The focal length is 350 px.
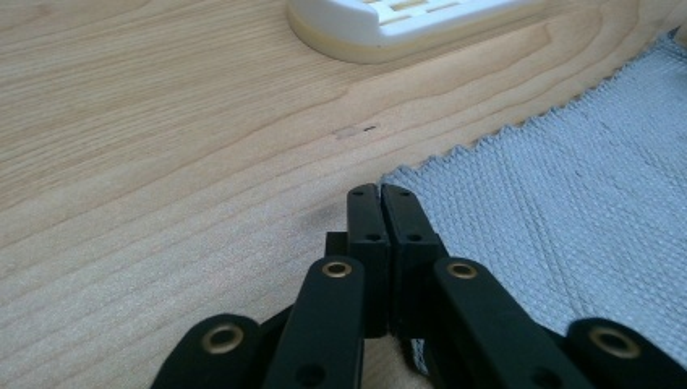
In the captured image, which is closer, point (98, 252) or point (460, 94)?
point (98, 252)

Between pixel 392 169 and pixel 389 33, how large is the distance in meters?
0.06

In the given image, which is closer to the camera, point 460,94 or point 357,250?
point 357,250

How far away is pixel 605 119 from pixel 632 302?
9.1 cm

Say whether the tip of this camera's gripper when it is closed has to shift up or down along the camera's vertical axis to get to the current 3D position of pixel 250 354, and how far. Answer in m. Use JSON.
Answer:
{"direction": "down", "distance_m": 0.018}

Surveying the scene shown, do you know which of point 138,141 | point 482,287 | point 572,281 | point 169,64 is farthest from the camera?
point 169,64

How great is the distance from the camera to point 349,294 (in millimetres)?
64

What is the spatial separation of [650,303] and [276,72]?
0.15 meters

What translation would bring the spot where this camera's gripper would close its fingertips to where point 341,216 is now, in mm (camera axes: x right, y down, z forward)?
(-11, 1, 1)

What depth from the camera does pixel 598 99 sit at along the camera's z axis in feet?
0.54

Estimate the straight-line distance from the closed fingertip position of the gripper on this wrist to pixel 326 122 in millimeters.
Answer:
44

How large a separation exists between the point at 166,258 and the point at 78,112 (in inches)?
2.60

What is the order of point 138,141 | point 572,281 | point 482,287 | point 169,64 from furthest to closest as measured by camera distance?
1. point 169,64
2. point 138,141
3. point 572,281
4. point 482,287

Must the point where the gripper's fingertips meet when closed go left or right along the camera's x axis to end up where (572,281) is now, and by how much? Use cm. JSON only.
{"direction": "right", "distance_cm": 5.3}

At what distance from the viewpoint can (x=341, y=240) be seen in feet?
0.29

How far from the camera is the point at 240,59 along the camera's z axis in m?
0.15

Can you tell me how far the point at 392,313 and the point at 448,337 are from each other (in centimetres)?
1.6

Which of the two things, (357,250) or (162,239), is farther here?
(162,239)

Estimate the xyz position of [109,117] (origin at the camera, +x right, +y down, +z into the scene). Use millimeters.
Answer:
(-81, -27, 121)

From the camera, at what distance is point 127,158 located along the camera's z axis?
0.11 metres

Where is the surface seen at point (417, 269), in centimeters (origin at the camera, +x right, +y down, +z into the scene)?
(1.6, 1.6, 7.6)

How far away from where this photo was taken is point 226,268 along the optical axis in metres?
0.10

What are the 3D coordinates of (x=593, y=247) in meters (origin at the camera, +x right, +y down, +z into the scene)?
(0.088, 0.019, 0.122)

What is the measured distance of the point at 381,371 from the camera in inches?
3.08

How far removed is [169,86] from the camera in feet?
0.43

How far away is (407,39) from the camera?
0.503 feet

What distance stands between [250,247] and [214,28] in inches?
4.17
